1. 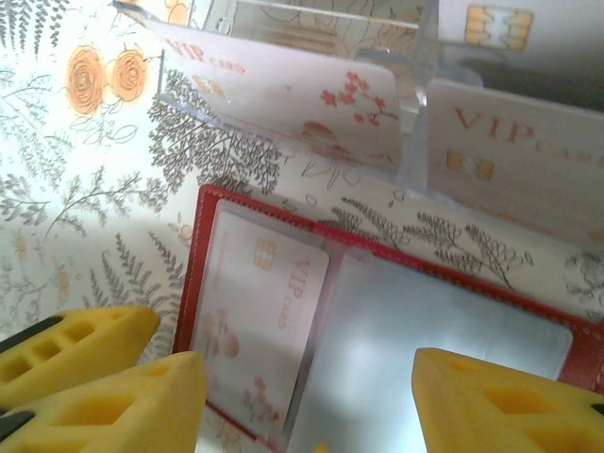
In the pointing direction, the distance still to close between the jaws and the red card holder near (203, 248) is 3.4 inches.
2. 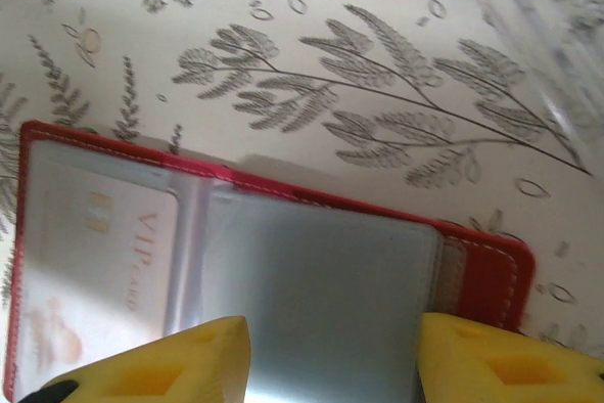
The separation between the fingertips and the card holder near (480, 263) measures 1.5 inches.
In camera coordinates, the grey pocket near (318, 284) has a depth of 3.8 inches.
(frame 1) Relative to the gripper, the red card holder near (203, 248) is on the left.
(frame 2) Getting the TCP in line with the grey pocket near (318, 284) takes 0.2 inches left and 0.3 inches up.
